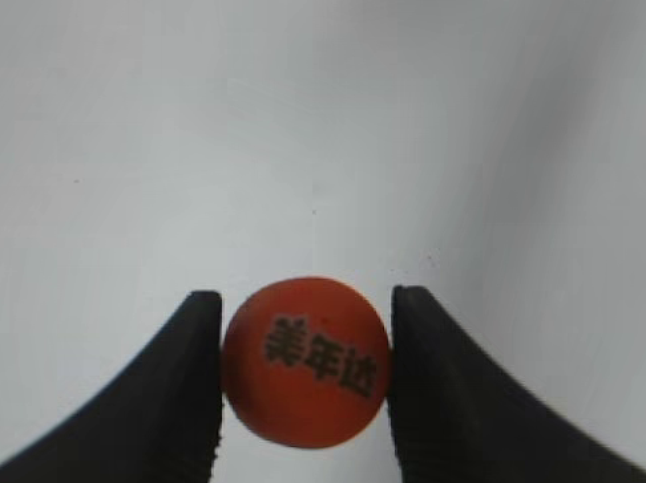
lens-to-cap at pixel column 306, row 361 distance (cm):
10.6
the spot at column 136, row 308 camera distance (cm):
28.0
camera-nearest of the spot at column 479, row 368 and the spot at column 299, row 195:
spot at column 479, row 368
sensor-to-spot at column 113, row 37 distance (cm):
25.1
the spot at column 576, row 353 depth from viewpoint (cm):
27.9
